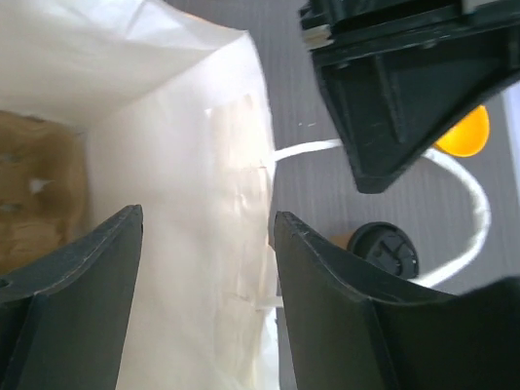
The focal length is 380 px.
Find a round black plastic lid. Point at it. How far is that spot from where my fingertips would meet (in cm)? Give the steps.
Where the fingertips would meet: at (206, 219), depth ≈ 14.9 cm
Round black plastic lid: at (378, 242), depth ≈ 39.3 cm
Ahead = object depth - fingertip depth = 39.3 - 14.9 = 24.4 cm
Right of the fingertips ≈ 17.3 cm
Down from the fingertips ≈ 5.4 cm
Straight-line distance = sqrt(ahead^2 + right^2 + down^2) = sqrt(24.4^2 + 17.3^2 + 5.4^2) = 30.4 cm
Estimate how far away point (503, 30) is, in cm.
11.7
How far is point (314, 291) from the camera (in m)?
0.091
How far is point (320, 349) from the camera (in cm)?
8.6
